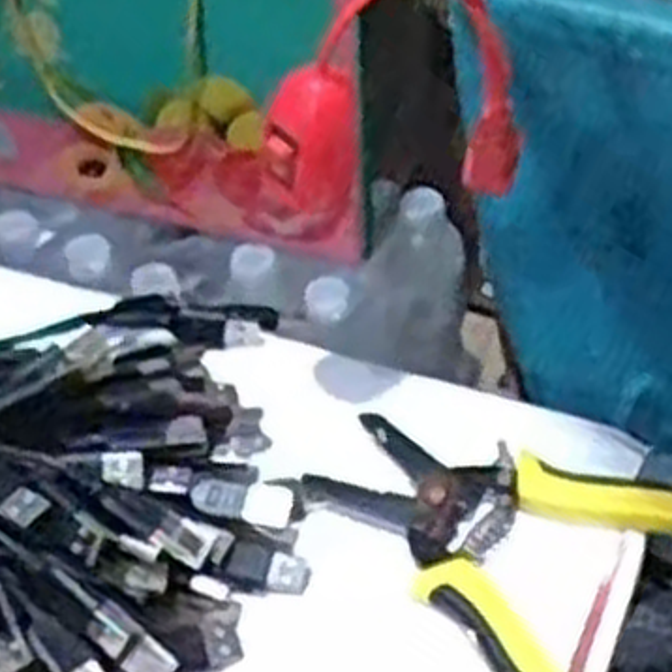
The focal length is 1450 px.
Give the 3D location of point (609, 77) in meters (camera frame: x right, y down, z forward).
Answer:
(0.134, -0.128, 0.703)

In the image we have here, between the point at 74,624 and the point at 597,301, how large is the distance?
45.4 centimetres

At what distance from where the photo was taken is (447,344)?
1090 mm

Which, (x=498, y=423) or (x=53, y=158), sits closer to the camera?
(x=498, y=423)

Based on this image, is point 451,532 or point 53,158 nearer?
point 451,532

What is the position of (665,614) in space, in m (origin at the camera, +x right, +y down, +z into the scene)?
(0.191, 0.163, 0.829)

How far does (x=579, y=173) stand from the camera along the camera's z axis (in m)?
0.76

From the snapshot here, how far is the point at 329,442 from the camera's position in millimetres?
532

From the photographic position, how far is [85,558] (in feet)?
1.50

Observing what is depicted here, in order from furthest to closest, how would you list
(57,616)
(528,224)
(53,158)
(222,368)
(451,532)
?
(53,158) > (528,224) > (222,368) > (451,532) > (57,616)

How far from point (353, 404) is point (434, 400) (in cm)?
3.0

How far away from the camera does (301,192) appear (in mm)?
471

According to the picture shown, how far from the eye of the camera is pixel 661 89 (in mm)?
696

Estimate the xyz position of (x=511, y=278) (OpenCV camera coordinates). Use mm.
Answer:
(102, -33, 840)

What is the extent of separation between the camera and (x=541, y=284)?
0.83m

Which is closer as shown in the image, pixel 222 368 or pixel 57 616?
pixel 57 616

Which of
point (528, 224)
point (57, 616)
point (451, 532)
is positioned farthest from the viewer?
point (528, 224)

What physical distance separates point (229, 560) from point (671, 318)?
1.358 ft

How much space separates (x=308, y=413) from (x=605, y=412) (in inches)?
15.17

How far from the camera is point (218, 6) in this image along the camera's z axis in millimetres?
876

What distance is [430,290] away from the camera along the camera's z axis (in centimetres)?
104.6

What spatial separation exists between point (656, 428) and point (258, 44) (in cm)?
34.0

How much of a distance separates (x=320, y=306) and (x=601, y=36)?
35.2 centimetres
